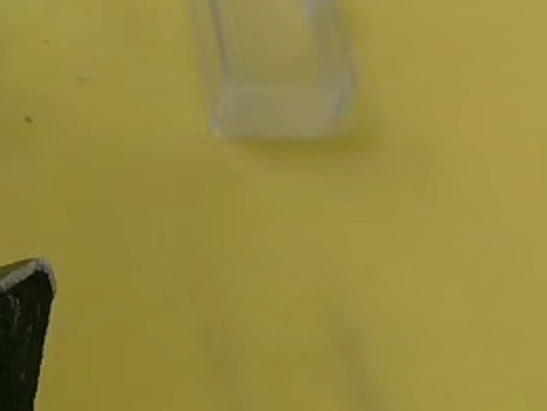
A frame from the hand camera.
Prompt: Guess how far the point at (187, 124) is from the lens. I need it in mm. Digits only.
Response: 215

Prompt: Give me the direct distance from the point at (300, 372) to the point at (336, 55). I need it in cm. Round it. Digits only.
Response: 9

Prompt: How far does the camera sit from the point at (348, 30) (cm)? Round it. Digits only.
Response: 24

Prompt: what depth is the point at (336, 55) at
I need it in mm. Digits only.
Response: 230

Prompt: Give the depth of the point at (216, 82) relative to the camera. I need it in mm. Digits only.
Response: 223

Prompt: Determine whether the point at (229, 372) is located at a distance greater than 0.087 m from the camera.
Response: yes

